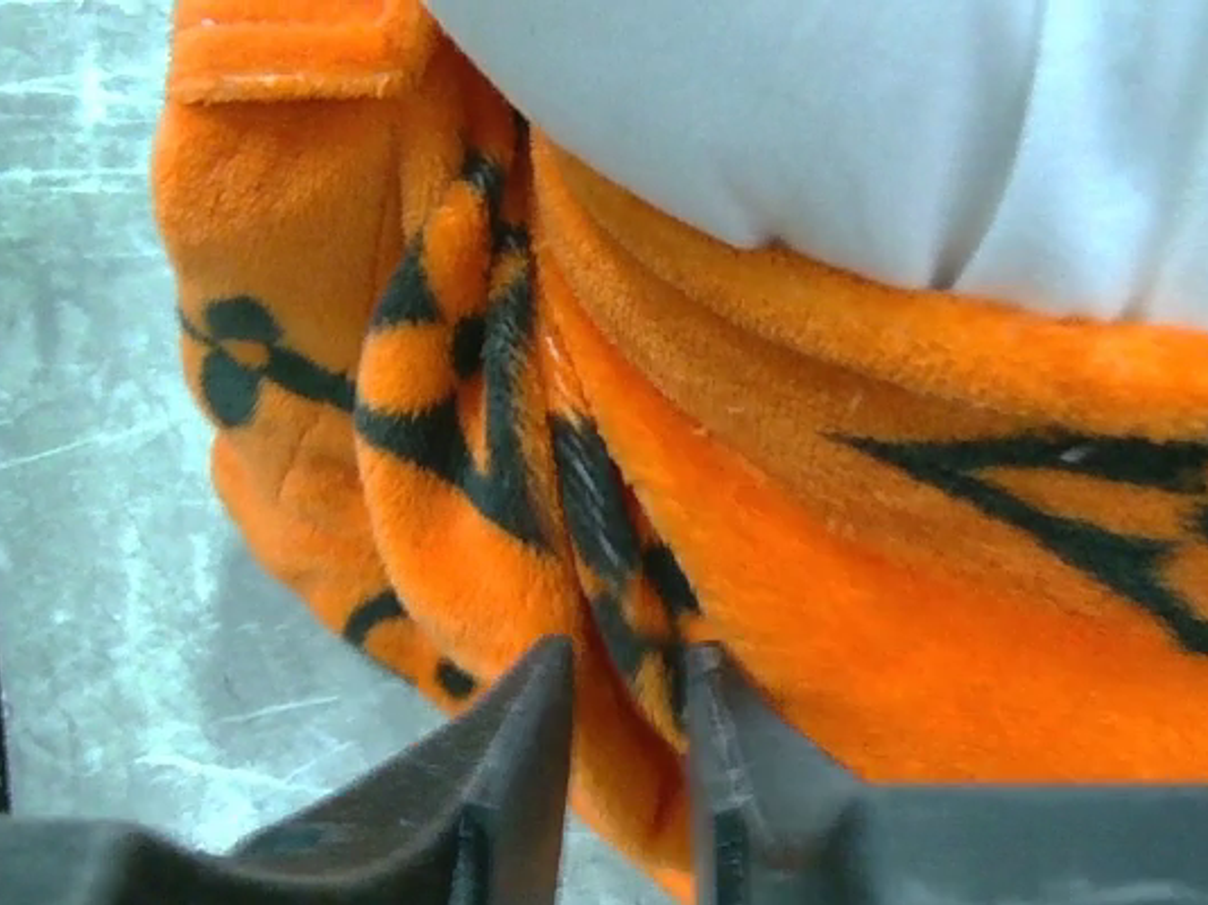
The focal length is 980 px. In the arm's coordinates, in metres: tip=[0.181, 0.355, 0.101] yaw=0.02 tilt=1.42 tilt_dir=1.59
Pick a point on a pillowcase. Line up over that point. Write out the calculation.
Pillowcase: pixel (1053, 564)
Spot straight below the gripper: (633, 661)
Error right in the image ≈ 0.052 m
Error up in the image ≈ -0.002 m
Image right, in the arm's axes = (cos(yaw), sin(yaw)) = (cos(0.02), sin(0.02)) = (1.000, 0.020)
Image up, in the arm's axes = (-sin(yaw), cos(yaw)) = (-0.020, 1.000)
Move = error right × image right + error up × image up = 0.052 × (1.000, 0.020) + (-0.002) × (-0.020, 1.000) = (0.052, -0.001) m
New position = tip + move = (0.181, 0.355) + (0.052, -0.001) = (0.233, 0.354) m
Distance to move = √(0.052² + (-0.001)²) = 0.052 m
Lined up already (within 0.02 m)? 0.052 ≥ 0.02, so no
